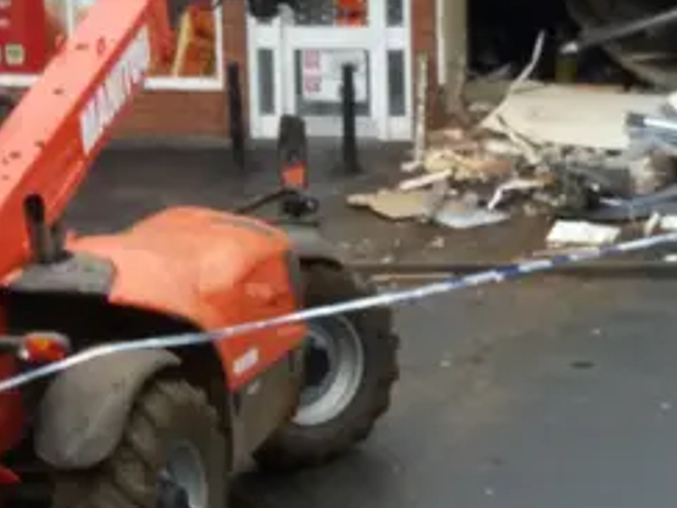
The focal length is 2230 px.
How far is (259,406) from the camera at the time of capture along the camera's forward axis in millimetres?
10130

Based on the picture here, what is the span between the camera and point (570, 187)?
16.9 m

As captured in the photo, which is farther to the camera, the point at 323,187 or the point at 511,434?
the point at 323,187

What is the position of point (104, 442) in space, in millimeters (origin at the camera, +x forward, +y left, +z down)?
(8519, 892, 719)

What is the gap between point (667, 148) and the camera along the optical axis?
667 inches

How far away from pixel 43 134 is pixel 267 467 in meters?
2.51

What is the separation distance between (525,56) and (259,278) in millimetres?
11942

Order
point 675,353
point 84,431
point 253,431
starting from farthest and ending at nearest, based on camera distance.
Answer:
point 675,353, point 253,431, point 84,431

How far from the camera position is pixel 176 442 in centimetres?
897

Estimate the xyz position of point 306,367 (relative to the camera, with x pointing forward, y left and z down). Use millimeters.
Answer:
(11346, 162, 578)

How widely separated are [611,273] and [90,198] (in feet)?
15.8

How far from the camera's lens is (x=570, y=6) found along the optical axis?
69.8ft

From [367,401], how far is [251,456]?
1.10 m

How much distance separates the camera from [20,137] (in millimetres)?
9454

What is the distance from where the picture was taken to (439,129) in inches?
775

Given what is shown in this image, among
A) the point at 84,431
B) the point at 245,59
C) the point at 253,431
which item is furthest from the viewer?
the point at 245,59

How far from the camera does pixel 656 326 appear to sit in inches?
551

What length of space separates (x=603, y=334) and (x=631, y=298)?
3.11 feet

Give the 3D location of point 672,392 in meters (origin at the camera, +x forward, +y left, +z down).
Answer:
(12.48, -1.88, 0.78)

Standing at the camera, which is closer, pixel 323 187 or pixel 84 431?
pixel 84 431

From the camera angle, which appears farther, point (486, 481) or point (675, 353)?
point (675, 353)

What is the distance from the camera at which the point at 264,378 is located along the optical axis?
33.3 feet

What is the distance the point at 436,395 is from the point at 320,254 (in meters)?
1.89
